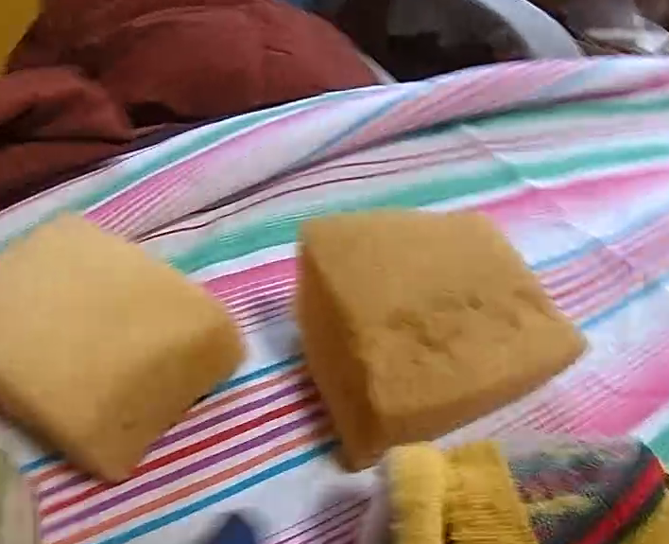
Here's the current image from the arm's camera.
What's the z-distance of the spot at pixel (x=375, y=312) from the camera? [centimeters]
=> 14.3
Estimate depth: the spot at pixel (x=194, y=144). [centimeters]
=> 24.0
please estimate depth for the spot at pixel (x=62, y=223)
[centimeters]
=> 16.1
